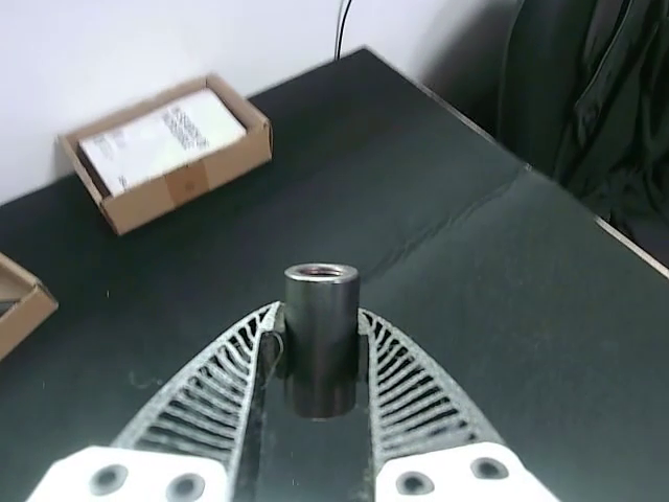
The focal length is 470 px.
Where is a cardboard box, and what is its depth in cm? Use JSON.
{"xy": [147, 201], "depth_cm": 46.7}
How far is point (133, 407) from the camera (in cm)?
38.3
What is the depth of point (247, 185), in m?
0.522
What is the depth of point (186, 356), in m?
0.409
